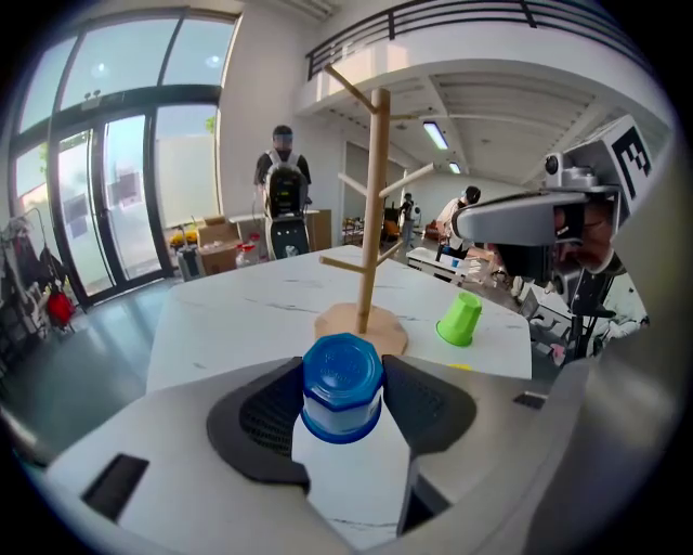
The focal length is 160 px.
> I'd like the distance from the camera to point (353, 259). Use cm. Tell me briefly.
It's roughly 59.2 centimetres from the lens.
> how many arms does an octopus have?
an octopus has eight arms.
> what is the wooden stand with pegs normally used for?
hanging mugs or cups
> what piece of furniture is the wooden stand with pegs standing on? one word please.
table
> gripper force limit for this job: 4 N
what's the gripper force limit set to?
the gripper force limit is set to 4 N.
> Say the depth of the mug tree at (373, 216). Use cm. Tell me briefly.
It's roughly 18.4 centimetres from the lens.
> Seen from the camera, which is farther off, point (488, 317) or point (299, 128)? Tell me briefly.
Point (299, 128) is farther.
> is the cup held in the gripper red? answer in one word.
no
